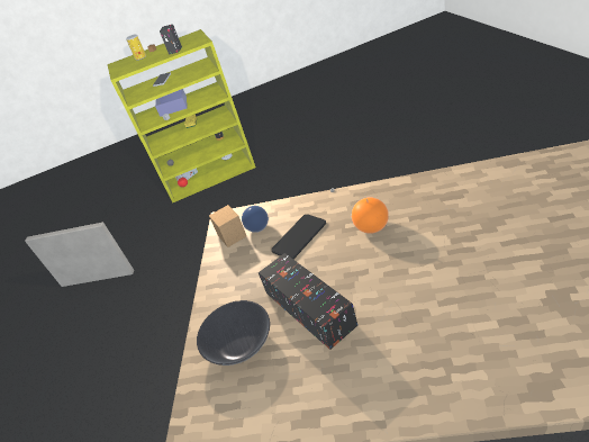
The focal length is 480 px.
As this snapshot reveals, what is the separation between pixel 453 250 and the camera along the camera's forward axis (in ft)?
3.32

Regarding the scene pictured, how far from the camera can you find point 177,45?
256.7cm

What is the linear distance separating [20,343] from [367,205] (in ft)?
7.04

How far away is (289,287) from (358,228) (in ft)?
0.79

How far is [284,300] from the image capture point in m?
0.95

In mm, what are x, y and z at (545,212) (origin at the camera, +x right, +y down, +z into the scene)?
(535, -19, 1032)

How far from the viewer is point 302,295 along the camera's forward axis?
3.029ft

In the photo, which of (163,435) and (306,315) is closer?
(306,315)

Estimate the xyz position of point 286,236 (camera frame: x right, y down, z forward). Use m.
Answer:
(-0.020, 0.038, 1.153)

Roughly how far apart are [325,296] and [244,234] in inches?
13.98

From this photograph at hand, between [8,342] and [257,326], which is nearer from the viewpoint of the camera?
[257,326]

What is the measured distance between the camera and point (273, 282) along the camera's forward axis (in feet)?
3.17

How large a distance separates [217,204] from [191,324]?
193.9 cm

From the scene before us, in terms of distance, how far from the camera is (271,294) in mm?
1009

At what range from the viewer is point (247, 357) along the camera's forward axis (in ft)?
2.90

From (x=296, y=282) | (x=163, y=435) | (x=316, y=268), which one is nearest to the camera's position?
(x=296, y=282)

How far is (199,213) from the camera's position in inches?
113.93
